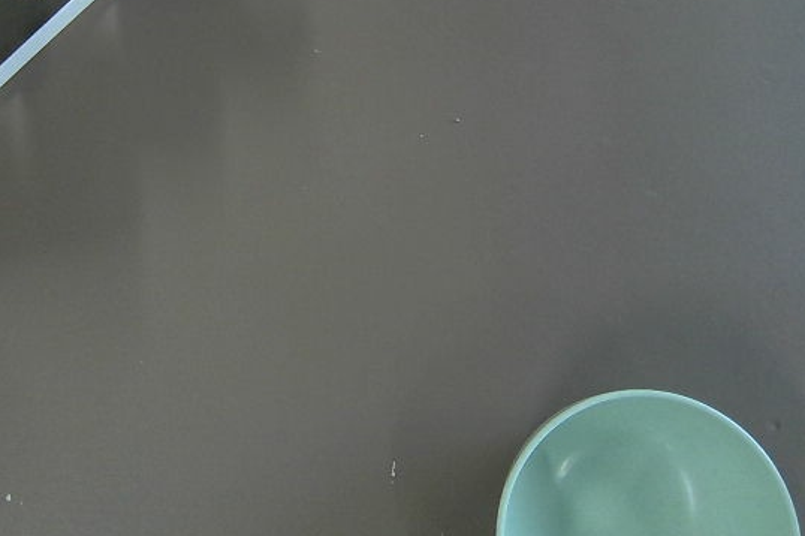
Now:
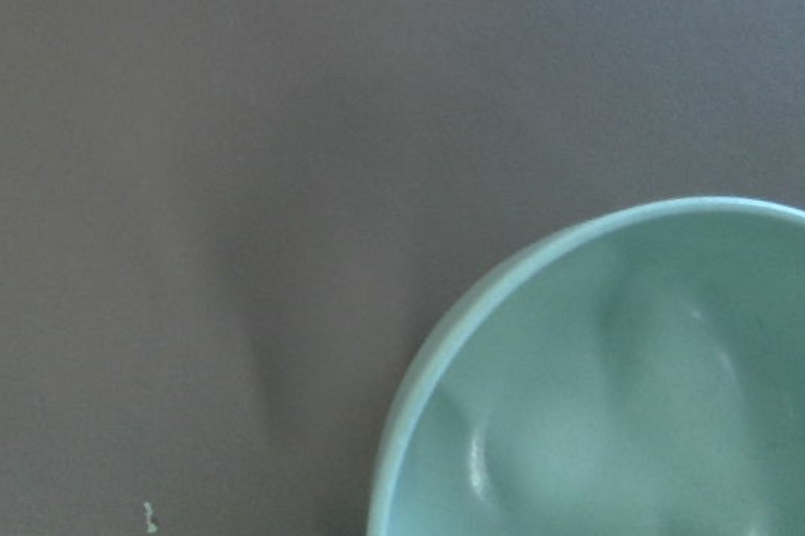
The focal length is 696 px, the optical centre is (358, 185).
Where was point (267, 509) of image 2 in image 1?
[446, 484]
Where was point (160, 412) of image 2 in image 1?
[411, 421]
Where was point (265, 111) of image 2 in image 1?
[494, 297]
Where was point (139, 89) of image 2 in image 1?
[442, 272]
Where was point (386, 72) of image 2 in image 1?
[555, 294]
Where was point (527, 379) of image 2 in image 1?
[589, 464]
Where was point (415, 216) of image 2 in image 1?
[552, 366]
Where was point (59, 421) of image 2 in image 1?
[367, 409]
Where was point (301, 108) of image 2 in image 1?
[510, 300]
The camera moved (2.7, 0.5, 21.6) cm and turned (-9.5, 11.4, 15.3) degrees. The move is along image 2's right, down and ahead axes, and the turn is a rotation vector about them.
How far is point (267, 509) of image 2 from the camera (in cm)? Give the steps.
Match in image 1: (446, 484)
Lens distortion: small
With the camera's turn undone = (446, 484) rotated by (9.5, -11.4, -15.3) degrees = (363, 340)
Parallax in y = 340 - 509 = -169 px
Pixels from centre = 340 - 185 = 155 px
Depth = (focal length * move down - pixels from centre * move ahead) / parallax = (696 * 0.5 - 155 * 21.6) / (-169) = (348 - 3348) / (-169) = -3000 / (-169) = 17.8 cm
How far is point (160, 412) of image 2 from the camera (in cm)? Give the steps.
Match in image 1: (411, 421)
Lens distortion: small
With the camera's turn undone = (411, 421) rotated by (9.5, -11.4, -15.3) degrees = (317, 295)
Parallax in x = 317 - 160 = 157 px
Pixels from centre = 317 - 358 = -41 px
Depth = (focal length * move right - pixels from centre * move ahead) / parallax = (696 * 2.7 - (-41) * 21.6) / 157 = (1879.2 - (-885.6)) / 157 = 2764.8 / 157 = 17.6 cm
